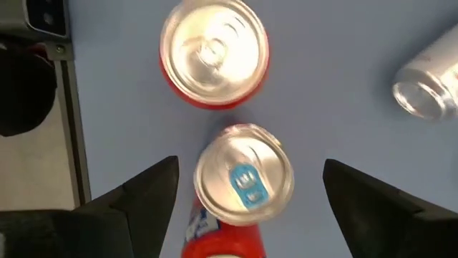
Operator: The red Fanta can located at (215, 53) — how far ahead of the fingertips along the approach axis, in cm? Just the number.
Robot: 3.8
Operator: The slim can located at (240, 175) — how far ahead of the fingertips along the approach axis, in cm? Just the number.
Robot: 1.8
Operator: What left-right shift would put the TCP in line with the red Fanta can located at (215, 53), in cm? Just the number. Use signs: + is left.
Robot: +1.9
